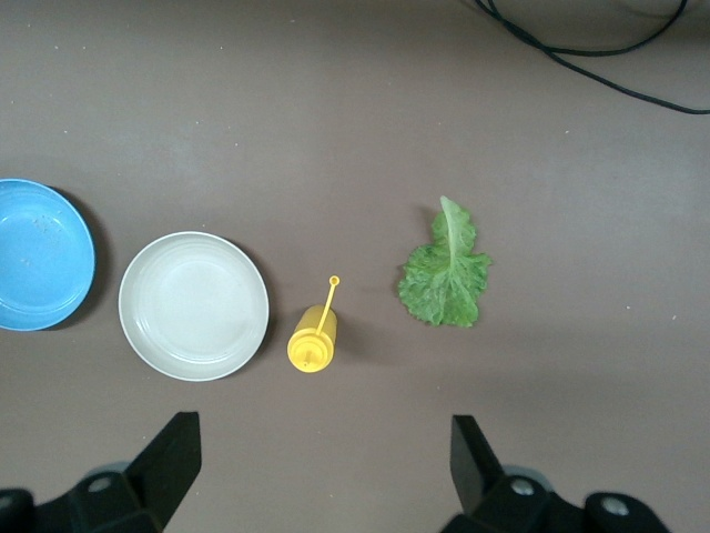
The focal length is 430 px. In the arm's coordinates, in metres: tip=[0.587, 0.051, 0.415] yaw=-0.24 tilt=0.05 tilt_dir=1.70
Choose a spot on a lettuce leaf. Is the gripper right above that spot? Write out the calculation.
Lettuce leaf: pixel (445, 280)
Where the gripper would land: (352, 291)
Error right in the image ≈ 0.121 m
Error up in the image ≈ 0.014 m
Image right, in the arm's axes = (cos(yaw), sin(yaw)) = (cos(-0.24), sin(-0.24)) = (0.971, -0.238)
Image up, in the arm's axes = (-sin(yaw), cos(yaw)) = (0.238, 0.971)
Move = error right × image right + error up × image up = 0.121 × (0.971, -0.238) + 0.014 × (0.238, 0.971) = (0.121, -0.015) m
Target = tip + move = (0.587, 0.051) + (0.121, -0.015) = (0.708, 0.036) m
Distance to move = √(0.121² + (-0.015)²) = 0.122 m
Lined up (within 0.02 m)? 0.122 ≥ 0.02, so no
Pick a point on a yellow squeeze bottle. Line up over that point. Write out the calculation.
Yellow squeeze bottle: pixel (312, 344)
Where the gripper would land: (352, 291)
Error right in the image ≈ -0.038 m
Error up in the image ≈ -0.035 m
Image right, in the arm's axes = (cos(yaw), sin(yaw)) = (cos(-0.24), sin(-0.24)) = (0.971, -0.238)
Image up, in the arm's axes = (-sin(yaw), cos(yaw)) = (0.238, 0.971)
Move = error right × image right + error up × image up = -0.038 × (0.971, -0.238) + (-0.035) × (0.238, 0.971) = (-0.045, -0.025) m
Target = tip + move = (0.587, 0.051) + (-0.045, -0.025) = (0.542, 0.026) m
Distance to move = √((-0.045)² + (-0.025)²) = 0.051 m
Already lined up (within 0.02 m)? 0.051 ≥ 0.02, so no
